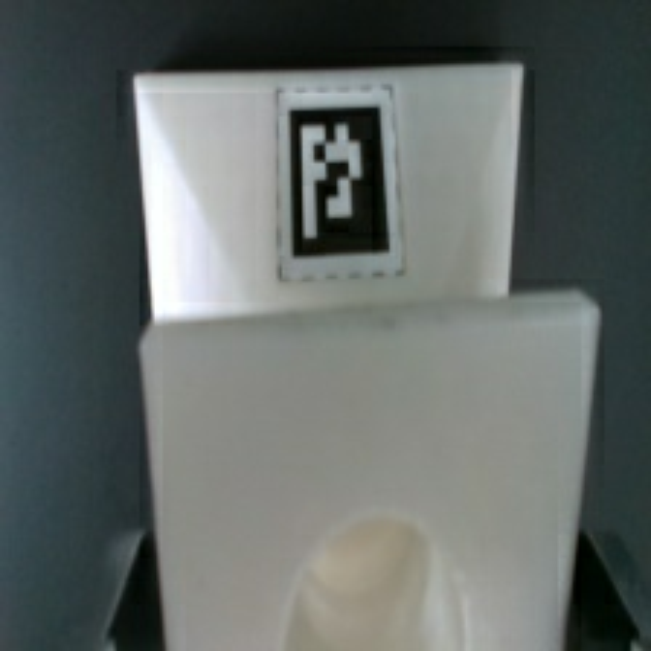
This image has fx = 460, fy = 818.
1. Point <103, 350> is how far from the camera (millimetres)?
about 118mm
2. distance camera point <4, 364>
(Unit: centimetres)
about 11.7cm
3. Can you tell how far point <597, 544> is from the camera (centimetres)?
about 8.8cm
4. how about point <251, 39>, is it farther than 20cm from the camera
no
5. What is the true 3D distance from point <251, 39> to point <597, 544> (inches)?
about 3.8in
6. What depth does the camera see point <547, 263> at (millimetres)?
about 125mm
